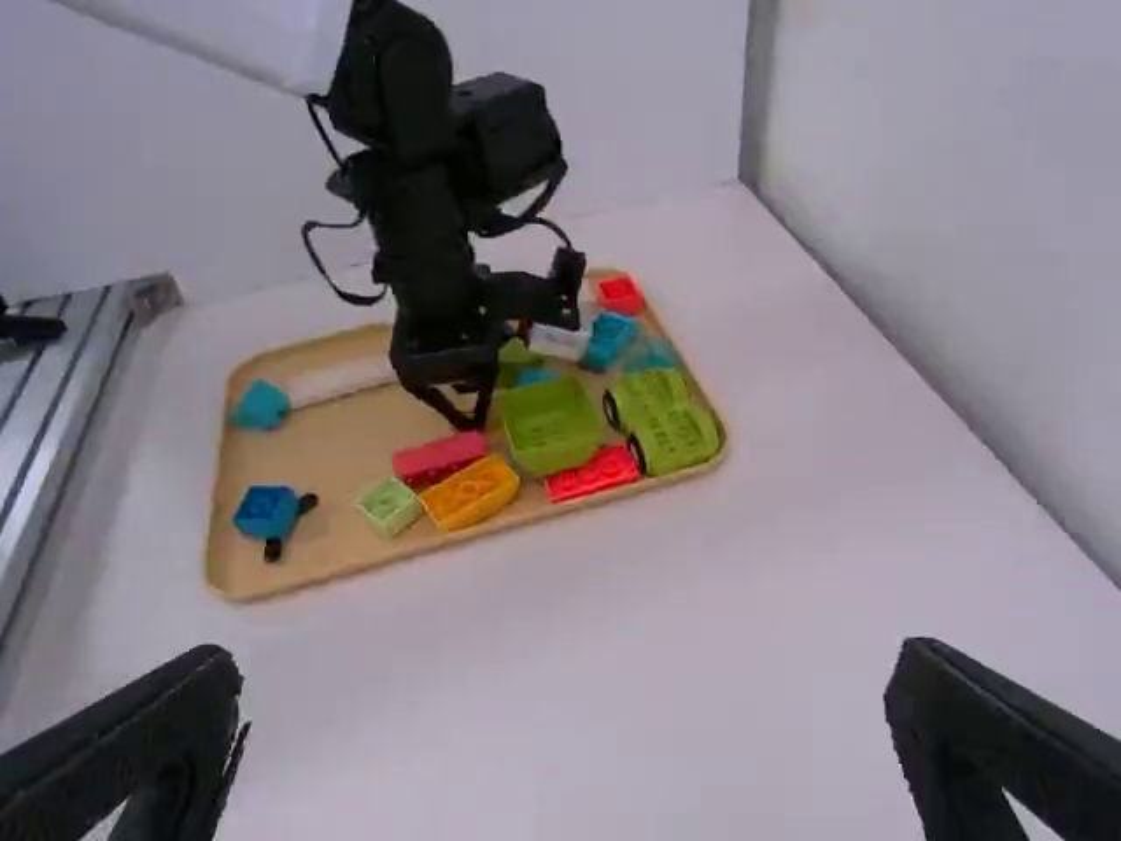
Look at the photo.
How wide is the yellow block where the fingers would close on it (centimetres)?
4 centimeters
What is the length of the yellow block at its widest or tallest, whichever is longer (centimetres)?
6 centimeters
Which is farther away in this picture, the yellow block or the wooden tray?
The wooden tray
I want to know how far the yellow block at pixel (473, 494) is from the wooden tray at pixel (333, 447). [centimetres]
15 centimeters
